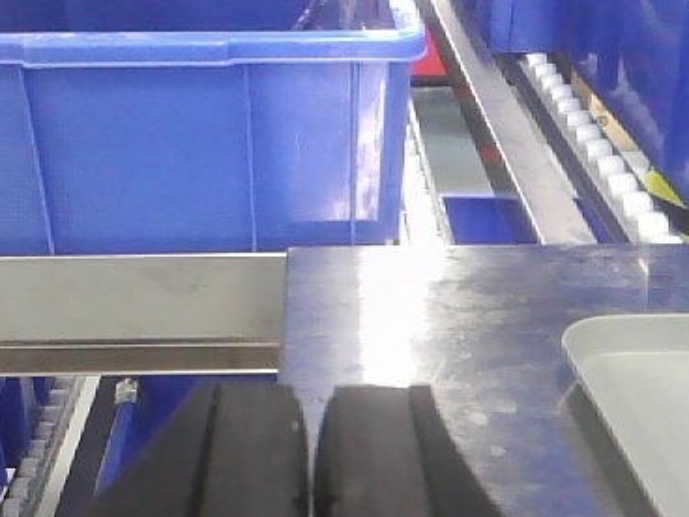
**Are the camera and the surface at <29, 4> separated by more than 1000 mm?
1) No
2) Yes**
1

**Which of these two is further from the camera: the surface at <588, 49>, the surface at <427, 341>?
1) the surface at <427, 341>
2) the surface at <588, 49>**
2

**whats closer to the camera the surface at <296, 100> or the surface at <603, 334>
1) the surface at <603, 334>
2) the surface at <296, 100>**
1

